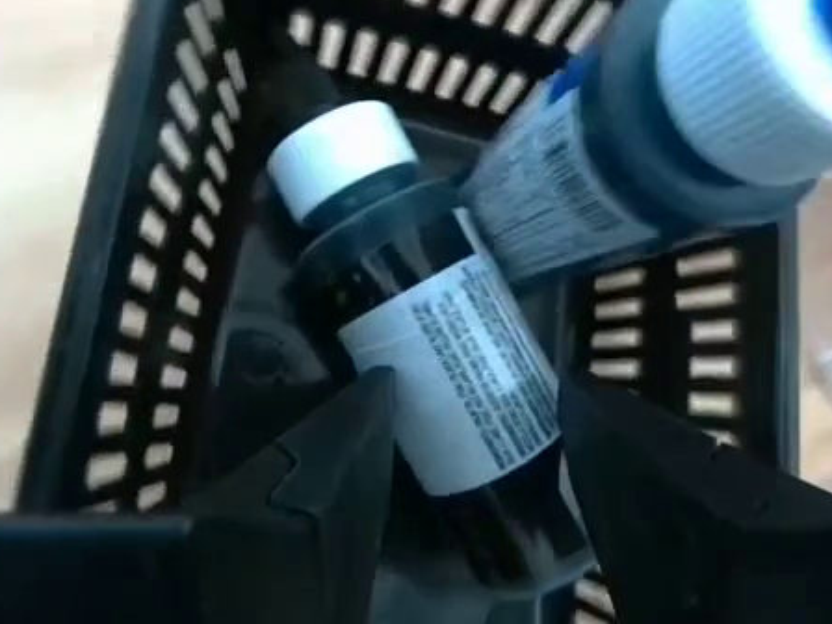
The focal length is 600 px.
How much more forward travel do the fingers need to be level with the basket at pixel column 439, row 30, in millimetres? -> 40
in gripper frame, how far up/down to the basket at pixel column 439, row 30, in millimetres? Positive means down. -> -65
